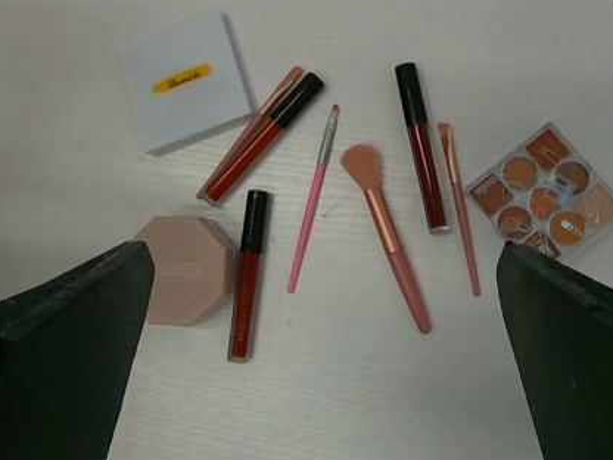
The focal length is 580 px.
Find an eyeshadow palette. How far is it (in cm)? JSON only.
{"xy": [543, 196], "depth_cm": 33.2}
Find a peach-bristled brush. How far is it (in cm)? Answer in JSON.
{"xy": [360, 159], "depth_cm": 35.2}
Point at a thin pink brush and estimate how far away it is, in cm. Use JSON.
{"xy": [333, 115], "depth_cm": 36.3}
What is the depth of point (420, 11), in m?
0.364
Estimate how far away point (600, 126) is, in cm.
33.8
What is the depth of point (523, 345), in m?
0.129
